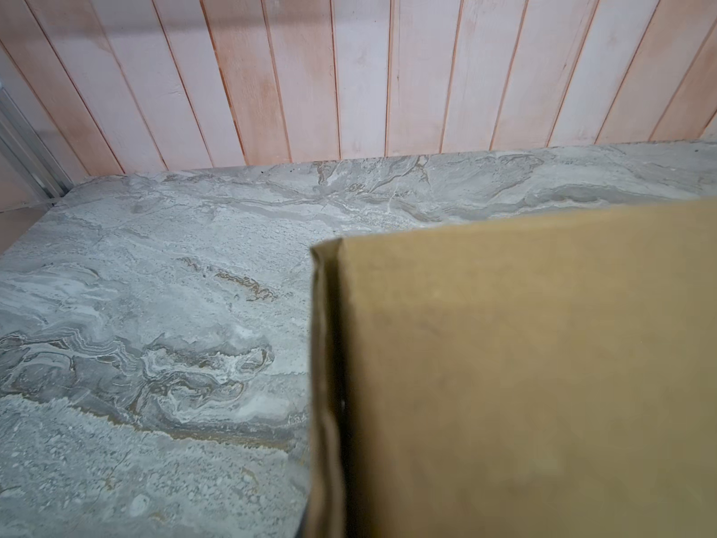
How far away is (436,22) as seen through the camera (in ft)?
1.14

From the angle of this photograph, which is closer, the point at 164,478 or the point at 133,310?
the point at 164,478

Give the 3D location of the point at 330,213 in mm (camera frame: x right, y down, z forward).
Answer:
(-33, -59, 346)

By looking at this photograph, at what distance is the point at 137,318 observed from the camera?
254 millimetres

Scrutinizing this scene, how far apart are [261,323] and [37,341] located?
0.627 feet

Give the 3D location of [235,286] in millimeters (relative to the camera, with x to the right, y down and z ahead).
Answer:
(-115, 16, 276)

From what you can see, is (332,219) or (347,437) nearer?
(347,437)

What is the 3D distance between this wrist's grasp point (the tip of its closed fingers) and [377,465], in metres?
0.01

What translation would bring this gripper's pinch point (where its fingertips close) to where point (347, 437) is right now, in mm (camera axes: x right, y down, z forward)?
(1, -2, 5)

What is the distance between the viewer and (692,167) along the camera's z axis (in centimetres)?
38.1

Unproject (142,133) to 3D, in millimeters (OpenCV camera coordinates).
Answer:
(-298, -174, 407)

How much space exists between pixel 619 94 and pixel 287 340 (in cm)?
49.1

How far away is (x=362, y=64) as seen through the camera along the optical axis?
1.211 feet

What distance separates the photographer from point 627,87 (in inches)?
15.50

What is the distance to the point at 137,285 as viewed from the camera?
0.28 m

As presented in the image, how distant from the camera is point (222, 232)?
1.083 ft

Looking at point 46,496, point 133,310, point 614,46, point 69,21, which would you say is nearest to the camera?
point 46,496

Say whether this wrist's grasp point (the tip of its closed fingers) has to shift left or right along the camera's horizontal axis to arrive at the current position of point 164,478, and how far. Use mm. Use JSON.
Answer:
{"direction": "left", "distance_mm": 113}

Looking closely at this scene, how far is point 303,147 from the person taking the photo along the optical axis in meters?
0.43

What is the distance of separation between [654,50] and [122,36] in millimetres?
614

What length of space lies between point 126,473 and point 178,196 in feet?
1.01

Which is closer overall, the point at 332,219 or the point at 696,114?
the point at 332,219

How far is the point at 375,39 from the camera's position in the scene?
0.35m

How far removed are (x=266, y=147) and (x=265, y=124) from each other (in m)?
0.03

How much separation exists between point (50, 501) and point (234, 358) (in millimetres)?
123

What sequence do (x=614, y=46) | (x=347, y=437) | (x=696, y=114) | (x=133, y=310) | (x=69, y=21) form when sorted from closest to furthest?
(x=347, y=437) → (x=133, y=310) → (x=69, y=21) → (x=614, y=46) → (x=696, y=114)

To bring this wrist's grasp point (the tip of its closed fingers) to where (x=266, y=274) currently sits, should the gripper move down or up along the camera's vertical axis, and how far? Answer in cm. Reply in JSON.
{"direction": "up", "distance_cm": 4.8}
